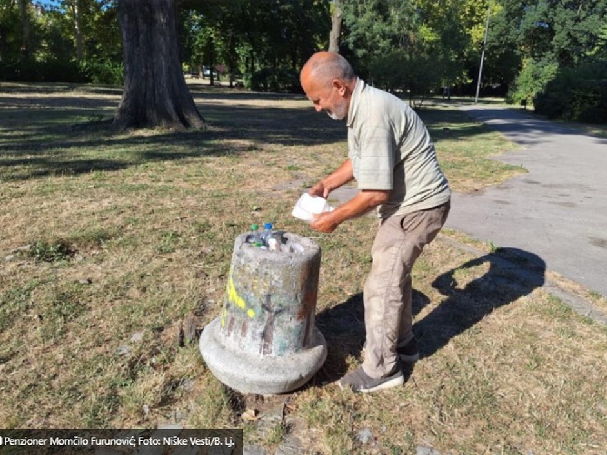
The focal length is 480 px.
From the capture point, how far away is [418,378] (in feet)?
9.38

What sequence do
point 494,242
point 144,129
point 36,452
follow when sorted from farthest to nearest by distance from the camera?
1. point 144,129
2. point 494,242
3. point 36,452

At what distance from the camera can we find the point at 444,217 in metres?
2.63

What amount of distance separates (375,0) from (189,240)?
93.9 ft

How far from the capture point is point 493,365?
3.01m

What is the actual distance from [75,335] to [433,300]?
8.47 ft

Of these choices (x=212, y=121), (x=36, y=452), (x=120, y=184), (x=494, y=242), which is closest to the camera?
(x=36, y=452)

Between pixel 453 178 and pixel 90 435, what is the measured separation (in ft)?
23.5

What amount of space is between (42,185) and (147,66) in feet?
19.5

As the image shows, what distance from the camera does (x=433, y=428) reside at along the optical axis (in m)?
2.47

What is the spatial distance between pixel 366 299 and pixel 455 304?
141 cm

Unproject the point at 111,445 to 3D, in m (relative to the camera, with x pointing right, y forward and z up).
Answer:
(-0.90, 2.30, -1.03)

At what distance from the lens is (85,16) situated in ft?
143

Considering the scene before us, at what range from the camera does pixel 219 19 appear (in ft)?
132

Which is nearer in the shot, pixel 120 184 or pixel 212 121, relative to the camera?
pixel 120 184

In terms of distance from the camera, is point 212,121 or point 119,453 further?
point 212,121

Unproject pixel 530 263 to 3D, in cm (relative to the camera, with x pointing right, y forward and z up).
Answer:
(220, 464, -35)

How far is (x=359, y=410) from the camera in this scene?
2.58m

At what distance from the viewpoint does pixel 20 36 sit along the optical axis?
46.0 m

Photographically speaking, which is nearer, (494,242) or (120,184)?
(494,242)

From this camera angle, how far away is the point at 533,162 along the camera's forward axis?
10.3 m

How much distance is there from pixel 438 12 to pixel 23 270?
4626 cm

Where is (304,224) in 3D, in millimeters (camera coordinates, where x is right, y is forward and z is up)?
(16, 5372, 32)
